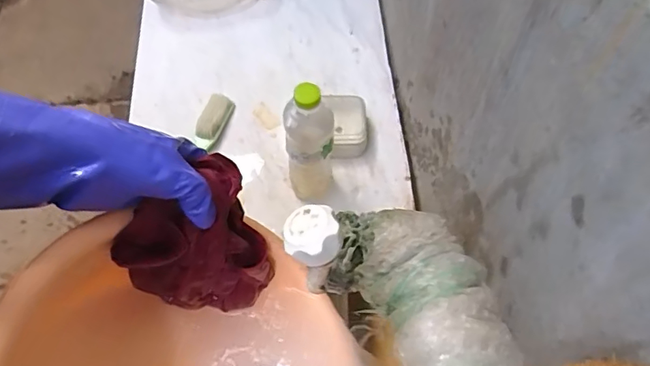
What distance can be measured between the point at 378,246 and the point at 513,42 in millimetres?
167

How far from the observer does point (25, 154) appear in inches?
13.21

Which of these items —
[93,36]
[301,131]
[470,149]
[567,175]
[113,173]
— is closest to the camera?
[567,175]

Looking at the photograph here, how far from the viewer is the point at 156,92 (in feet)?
2.777

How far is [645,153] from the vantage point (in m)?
0.208

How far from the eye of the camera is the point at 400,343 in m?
0.323

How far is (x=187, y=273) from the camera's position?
443mm

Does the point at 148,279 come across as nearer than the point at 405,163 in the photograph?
Yes

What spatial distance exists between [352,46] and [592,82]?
0.694 meters

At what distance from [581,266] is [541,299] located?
6.1 centimetres

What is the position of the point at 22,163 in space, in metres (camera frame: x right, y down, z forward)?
(-0.206, -0.013, 0.338)

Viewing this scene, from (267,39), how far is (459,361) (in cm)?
75.5

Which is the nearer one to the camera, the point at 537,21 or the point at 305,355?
the point at 537,21

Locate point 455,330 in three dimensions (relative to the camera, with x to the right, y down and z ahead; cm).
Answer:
(8.1, 9.2, 30.9)

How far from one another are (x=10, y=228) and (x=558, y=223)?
4.084 ft

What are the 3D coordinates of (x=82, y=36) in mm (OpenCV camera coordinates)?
(-729, -439, 1492)

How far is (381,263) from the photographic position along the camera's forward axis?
0.356 meters

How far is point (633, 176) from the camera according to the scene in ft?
0.707

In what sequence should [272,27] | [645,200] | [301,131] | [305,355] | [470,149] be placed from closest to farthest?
[645,200]
[470,149]
[305,355]
[301,131]
[272,27]

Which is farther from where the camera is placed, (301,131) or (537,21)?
(301,131)

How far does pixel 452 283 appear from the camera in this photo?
333 mm

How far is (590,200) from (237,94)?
68.3 centimetres

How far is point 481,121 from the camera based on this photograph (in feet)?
1.337
